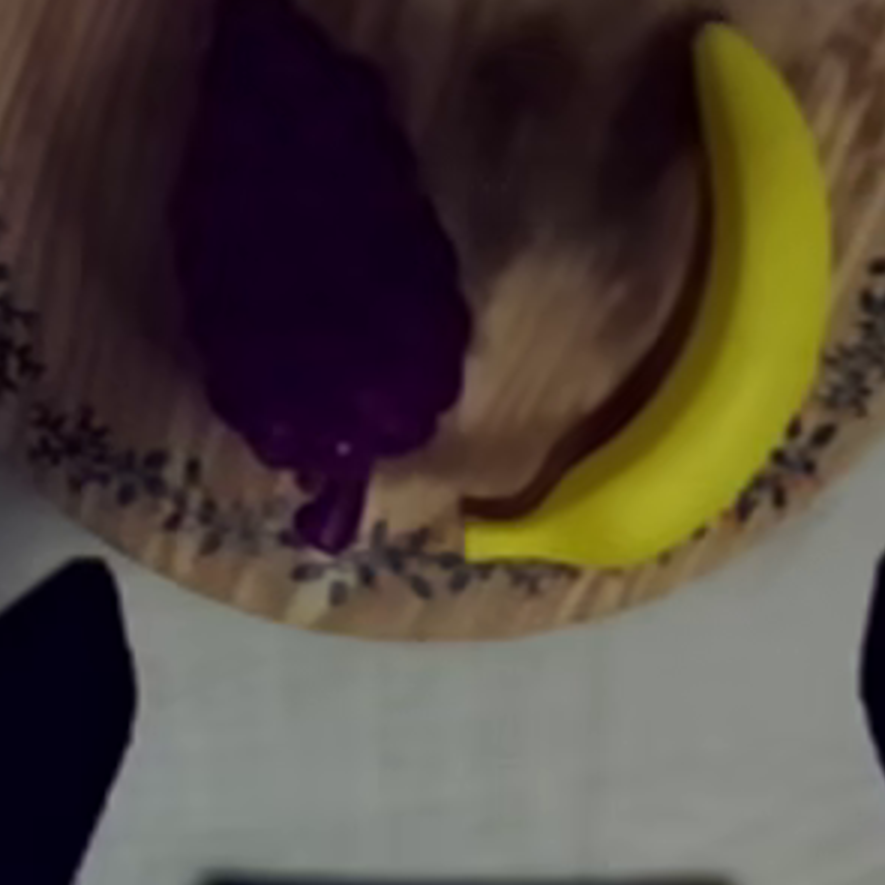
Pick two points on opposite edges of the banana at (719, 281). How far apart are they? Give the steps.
Physical span: about 12.4 cm
Edges: (586, 565), (800, 112)
Span in pixels = sqrt((800 - 586)^2 + (565 - 112)^2) = 501 px
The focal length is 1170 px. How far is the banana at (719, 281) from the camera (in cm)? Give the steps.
Distance from the camera = focal length * physical span / span in pixels = 1170 * 12.4 / 501 = 29.0 cm
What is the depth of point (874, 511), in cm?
34.3
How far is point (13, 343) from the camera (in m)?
0.263
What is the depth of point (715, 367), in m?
0.279
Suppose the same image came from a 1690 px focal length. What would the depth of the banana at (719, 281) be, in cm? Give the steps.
Distance from the camera = focal length * physical span / span in pixels = 1690 * 12.4 / 501 = 41.8 cm
